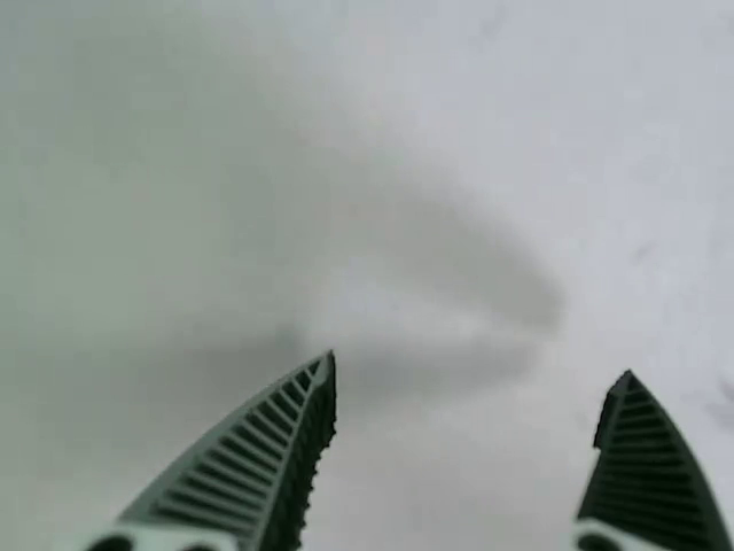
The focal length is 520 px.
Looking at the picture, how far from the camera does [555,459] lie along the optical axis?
173mm

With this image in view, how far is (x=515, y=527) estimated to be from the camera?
183 mm

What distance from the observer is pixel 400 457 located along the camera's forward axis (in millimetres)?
172

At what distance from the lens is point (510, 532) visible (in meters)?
0.183

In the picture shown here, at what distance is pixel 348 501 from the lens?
17.7 centimetres

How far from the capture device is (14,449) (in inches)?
6.70

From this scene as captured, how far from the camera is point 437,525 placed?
0.596ft

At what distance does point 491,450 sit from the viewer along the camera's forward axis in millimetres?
171

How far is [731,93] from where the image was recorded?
135 mm
